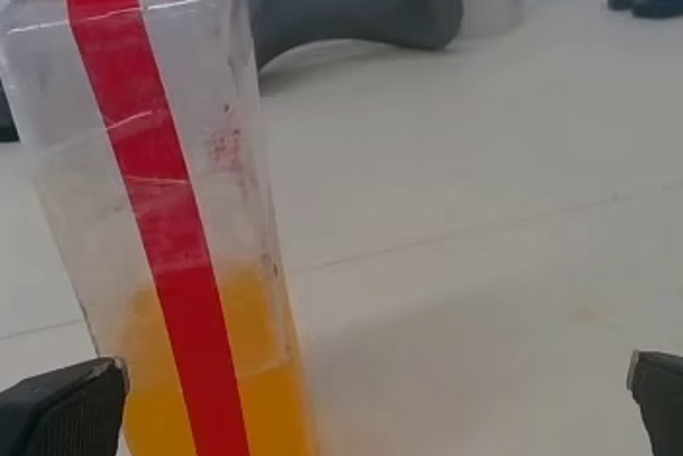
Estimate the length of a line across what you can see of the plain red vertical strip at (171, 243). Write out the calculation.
True size ≈ 1.1 cm
Edges: (146, 250), (204, 234)
Size in the image = √((204 - 146)² + (250 - 234)²) = 60 px
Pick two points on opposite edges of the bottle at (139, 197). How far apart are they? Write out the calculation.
True size ≈ 4.1 cm
Edges: (46, 214), (264, 176)
Size in the image = √((264 - 46)² + (214 - 176)²) = 221 px
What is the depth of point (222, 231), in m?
0.148
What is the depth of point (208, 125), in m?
0.137
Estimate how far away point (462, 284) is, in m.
0.295
